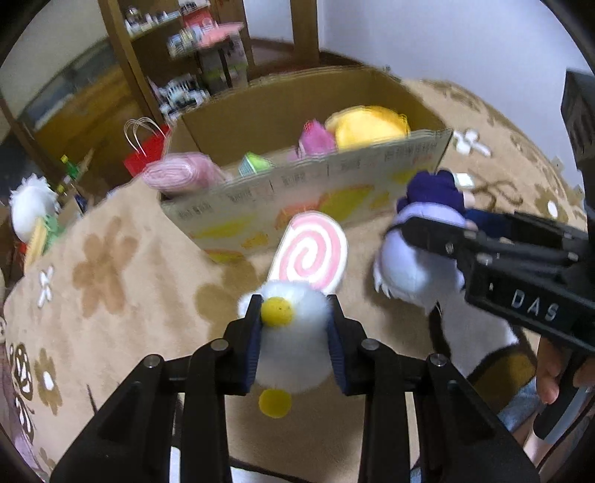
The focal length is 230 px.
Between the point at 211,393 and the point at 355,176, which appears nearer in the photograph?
the point at 211,393

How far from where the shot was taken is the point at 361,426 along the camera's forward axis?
14.7 centimetres

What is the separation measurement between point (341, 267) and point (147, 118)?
125.1cm

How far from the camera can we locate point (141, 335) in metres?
0.199

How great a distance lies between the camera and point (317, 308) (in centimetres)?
11.1

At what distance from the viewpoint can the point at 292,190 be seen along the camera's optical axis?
0.163 metres

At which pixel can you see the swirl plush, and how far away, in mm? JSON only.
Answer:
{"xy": [309, 253], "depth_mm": 175}

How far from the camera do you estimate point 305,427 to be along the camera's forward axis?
152 mm

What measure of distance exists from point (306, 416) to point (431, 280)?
15.1 cm

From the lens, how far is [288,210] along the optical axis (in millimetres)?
184

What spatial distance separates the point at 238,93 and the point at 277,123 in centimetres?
6.5

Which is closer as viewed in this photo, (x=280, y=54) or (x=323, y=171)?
(x=323, y=171)

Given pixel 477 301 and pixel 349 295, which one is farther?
pixel 349 295

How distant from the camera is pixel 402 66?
1103mm

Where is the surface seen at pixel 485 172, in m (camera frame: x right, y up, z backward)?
(0.298, 0.109, -0.253)

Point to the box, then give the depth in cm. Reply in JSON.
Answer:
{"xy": [335, 178], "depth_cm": 16.4}

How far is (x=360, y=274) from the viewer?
214 mm

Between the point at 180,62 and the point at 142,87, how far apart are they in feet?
1.166

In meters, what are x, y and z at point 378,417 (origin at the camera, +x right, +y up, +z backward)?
(0.022, -0.045, -0.044)
